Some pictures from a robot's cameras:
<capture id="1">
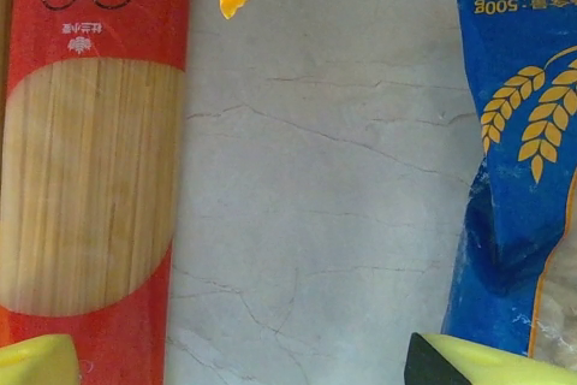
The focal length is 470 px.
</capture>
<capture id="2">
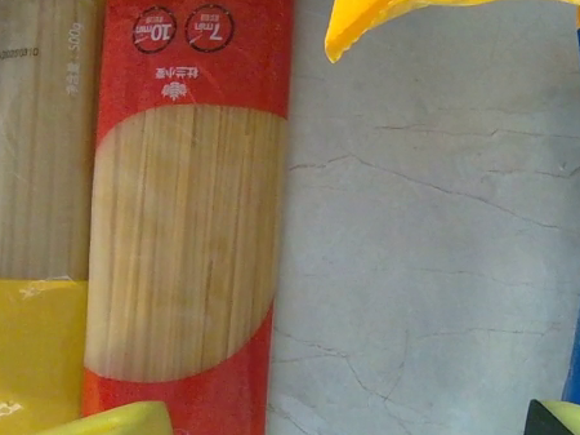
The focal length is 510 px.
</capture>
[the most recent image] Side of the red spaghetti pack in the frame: left.
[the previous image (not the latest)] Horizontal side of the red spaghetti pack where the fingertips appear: right
